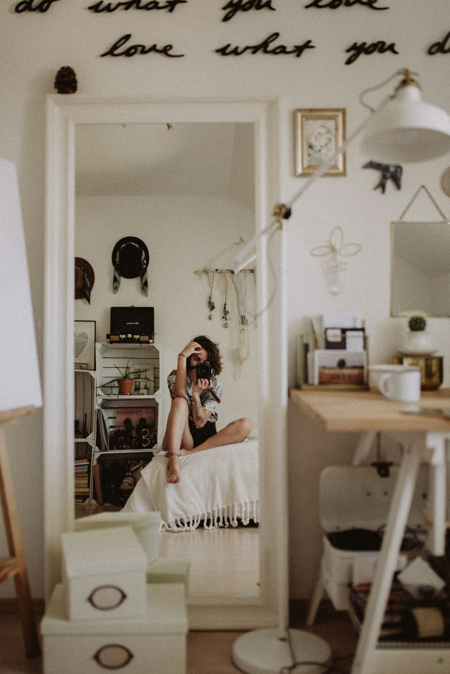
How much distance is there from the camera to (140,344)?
3.78 meters

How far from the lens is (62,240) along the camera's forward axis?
7.29 ft

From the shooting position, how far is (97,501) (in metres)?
2.89

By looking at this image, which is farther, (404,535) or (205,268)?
(205,268)

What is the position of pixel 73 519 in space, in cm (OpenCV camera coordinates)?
(-58, 70, 221)

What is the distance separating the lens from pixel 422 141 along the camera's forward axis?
1.69 meters

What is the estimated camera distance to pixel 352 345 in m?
2.14

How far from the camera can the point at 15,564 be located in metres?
1.91

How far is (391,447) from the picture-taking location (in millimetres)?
2240

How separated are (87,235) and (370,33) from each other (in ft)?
6.26

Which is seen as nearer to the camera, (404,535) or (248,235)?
(404,535)

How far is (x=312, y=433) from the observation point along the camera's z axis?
224 cm

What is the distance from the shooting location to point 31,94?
2236 mm

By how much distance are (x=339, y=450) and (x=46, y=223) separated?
4.69ft

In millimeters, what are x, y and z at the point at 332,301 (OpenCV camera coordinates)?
(422, -140, 2234)

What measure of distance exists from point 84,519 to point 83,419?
4.48ft

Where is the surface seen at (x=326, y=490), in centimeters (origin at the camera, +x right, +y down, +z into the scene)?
(37, 56, 207)

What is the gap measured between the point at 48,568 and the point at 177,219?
234 cm

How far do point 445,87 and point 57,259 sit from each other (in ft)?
5.42

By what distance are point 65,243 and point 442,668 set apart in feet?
6.22

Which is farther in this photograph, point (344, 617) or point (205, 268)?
point (205, 268)
